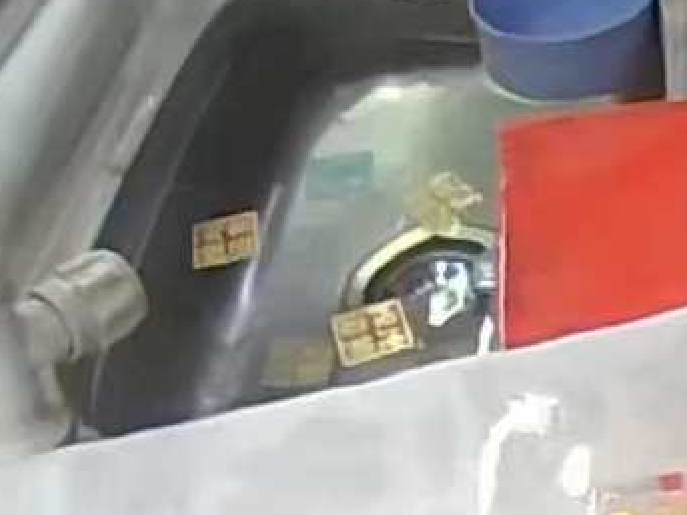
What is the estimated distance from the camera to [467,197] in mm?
737

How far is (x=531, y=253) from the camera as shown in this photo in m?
0.605

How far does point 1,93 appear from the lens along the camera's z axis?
0.726 meters

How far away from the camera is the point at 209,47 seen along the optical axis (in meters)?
0.830

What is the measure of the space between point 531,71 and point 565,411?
1.047ft

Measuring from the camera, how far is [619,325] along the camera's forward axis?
0.538 meters

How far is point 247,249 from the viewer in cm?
74.1

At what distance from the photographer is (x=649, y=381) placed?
51.1cm

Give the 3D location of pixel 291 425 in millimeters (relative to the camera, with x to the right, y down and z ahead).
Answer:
(-19, 67, 544)

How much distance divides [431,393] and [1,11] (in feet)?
1.387

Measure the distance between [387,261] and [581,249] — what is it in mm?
175

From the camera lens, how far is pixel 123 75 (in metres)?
0.802

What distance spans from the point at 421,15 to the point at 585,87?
14.6 cm

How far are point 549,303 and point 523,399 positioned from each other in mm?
80

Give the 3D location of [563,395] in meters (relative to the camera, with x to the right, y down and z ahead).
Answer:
(0.086, 0.054, 0.512)

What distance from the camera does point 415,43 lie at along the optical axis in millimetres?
891

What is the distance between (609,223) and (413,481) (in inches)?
6.64

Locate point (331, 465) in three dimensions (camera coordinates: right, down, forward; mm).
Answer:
(-3, 80, 523)
